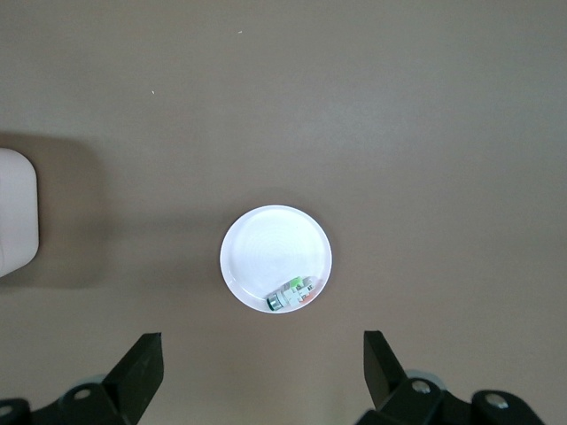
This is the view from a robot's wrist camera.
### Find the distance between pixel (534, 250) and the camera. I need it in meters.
0.579 m.

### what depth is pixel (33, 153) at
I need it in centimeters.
55.9 cm.

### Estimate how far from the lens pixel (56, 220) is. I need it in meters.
0.575 m.

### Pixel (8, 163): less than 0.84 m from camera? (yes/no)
Yes.

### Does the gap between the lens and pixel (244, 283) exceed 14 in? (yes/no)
Yes.

